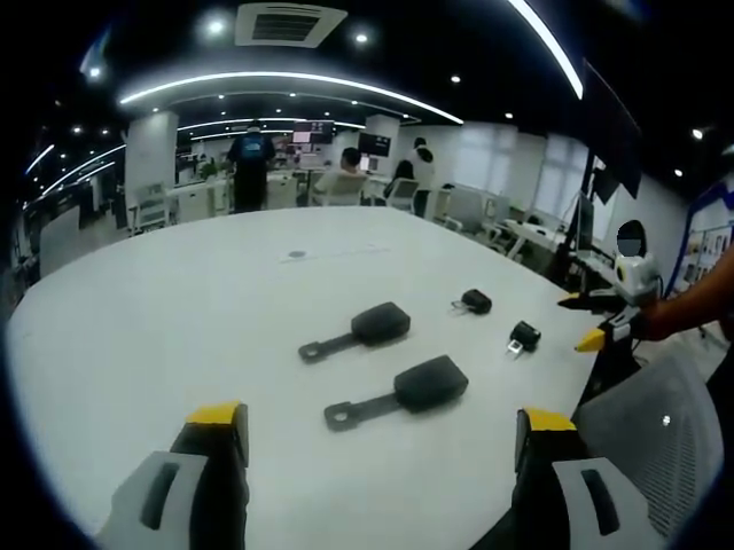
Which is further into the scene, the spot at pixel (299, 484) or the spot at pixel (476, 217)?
The spot at pixel (476, 217).
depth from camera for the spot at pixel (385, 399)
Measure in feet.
Roughly 0.8 feet.
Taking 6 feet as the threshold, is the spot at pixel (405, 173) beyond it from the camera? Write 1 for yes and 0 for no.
1
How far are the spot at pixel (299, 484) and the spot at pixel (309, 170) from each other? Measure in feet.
Roughly 11.3 feet.
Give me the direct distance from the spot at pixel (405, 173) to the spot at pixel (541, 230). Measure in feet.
Roughly 7.5 feet.
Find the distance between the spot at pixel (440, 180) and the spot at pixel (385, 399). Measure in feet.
Roughly 19.0 feet.
